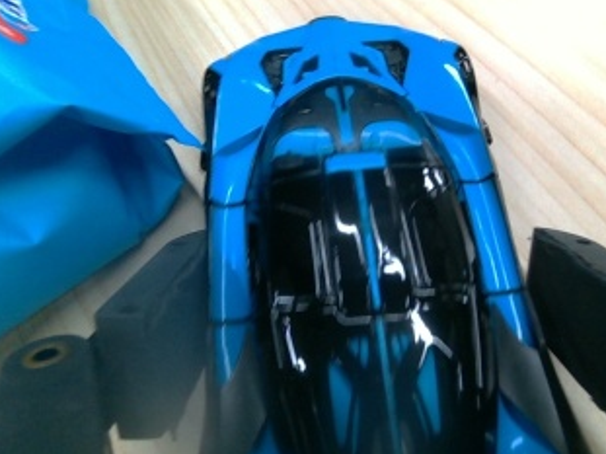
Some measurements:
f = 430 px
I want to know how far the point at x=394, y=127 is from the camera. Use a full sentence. The distance from the camera to the point at x=394, y=127 is 8.0 cm.
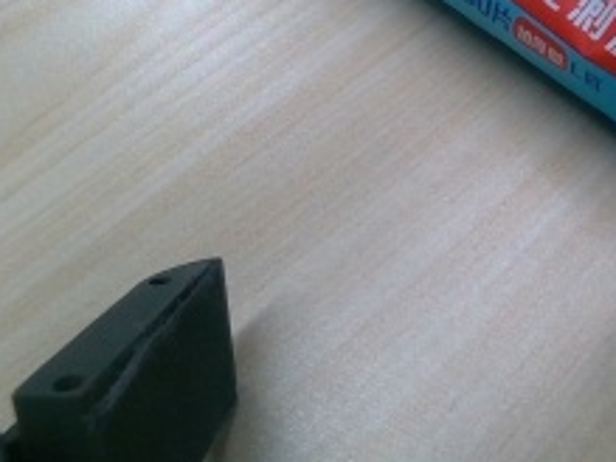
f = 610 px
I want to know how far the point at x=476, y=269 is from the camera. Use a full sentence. The distance from the camera to the point at x=476, y=269 is 11.0 cm.
